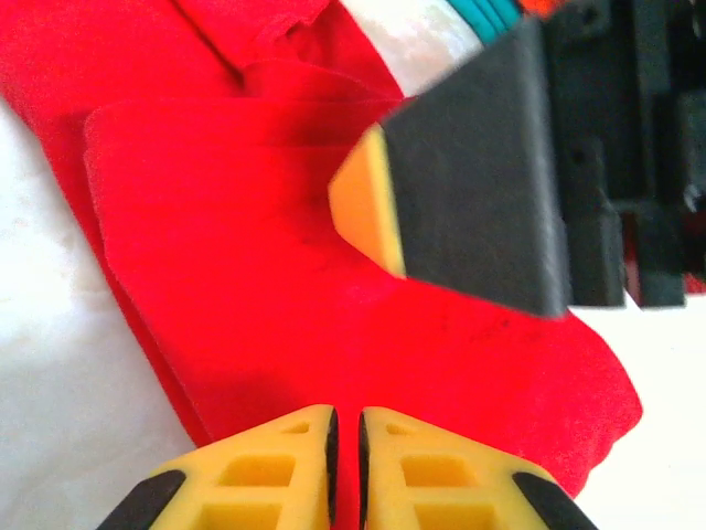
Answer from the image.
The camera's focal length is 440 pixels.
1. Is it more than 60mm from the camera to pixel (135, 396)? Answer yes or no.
Yes
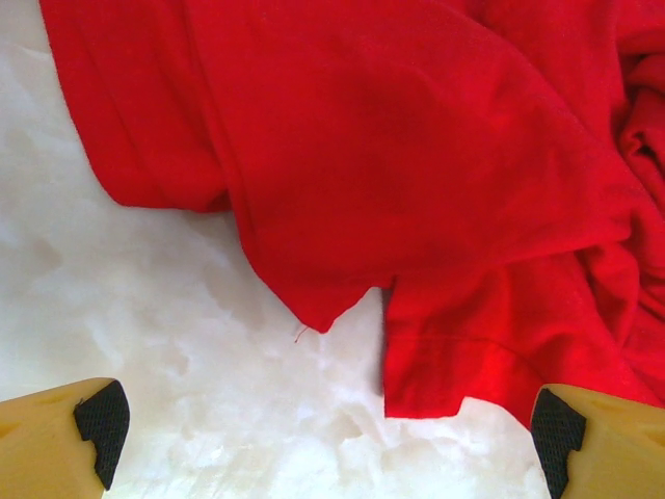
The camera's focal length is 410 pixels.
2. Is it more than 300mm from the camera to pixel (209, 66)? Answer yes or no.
No
